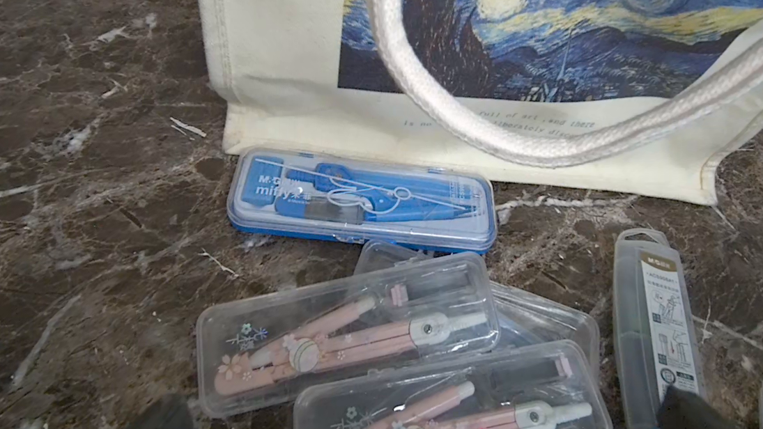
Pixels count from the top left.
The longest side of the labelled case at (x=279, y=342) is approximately 13.7 cm.
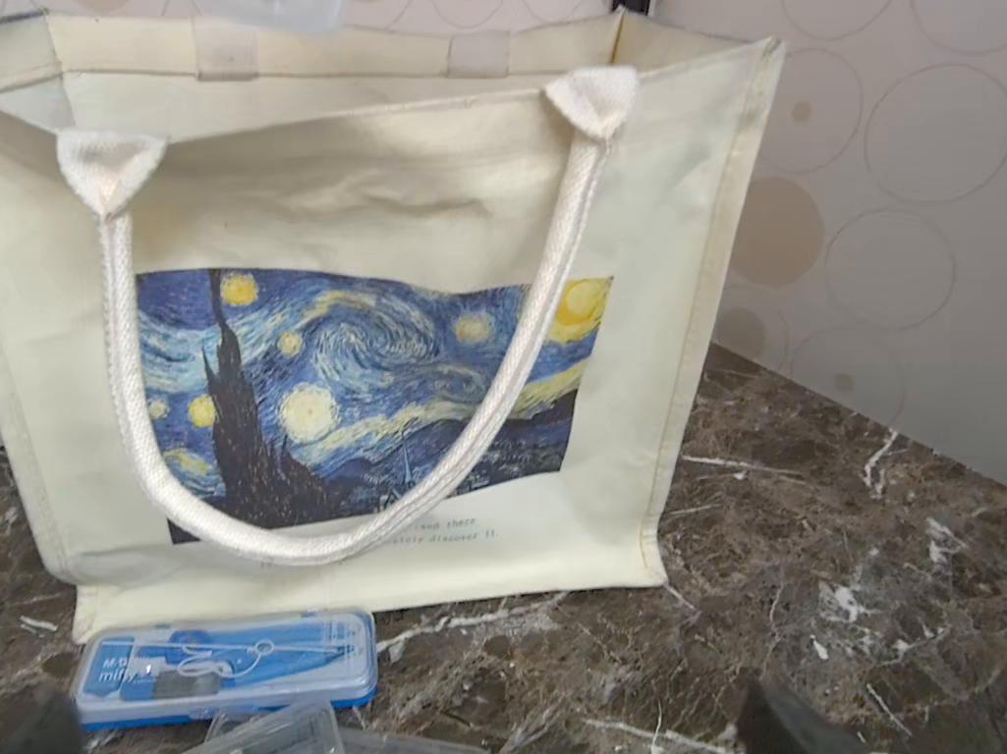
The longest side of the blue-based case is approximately 15.6 cm.
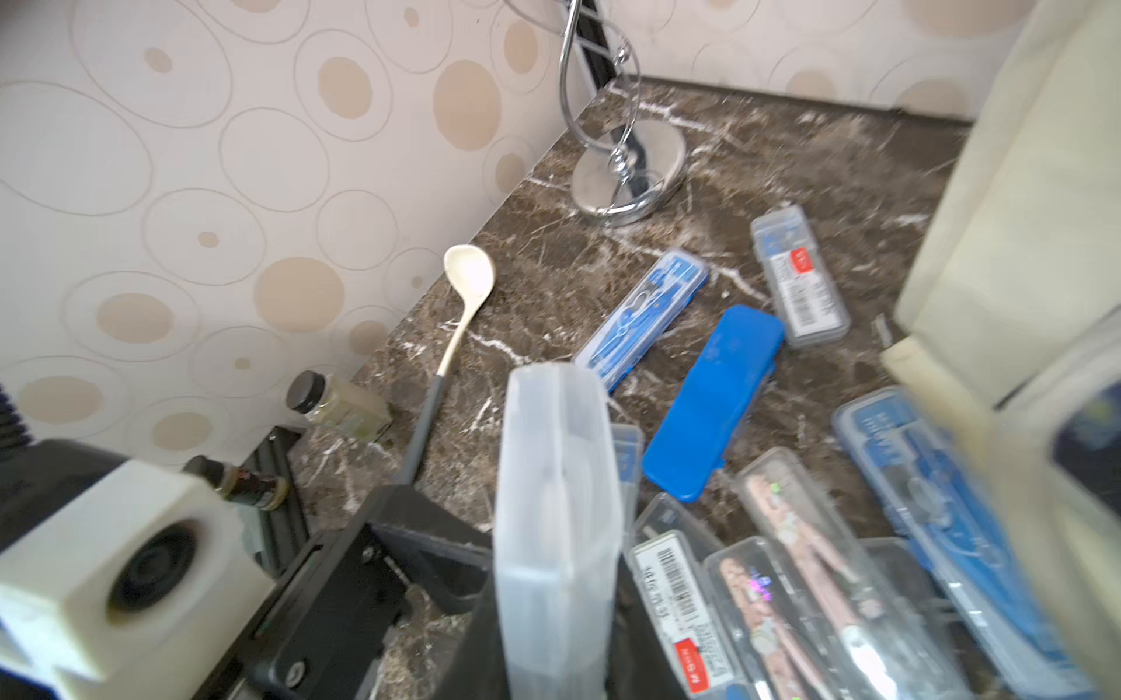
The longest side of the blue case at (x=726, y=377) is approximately 15.8 cm.
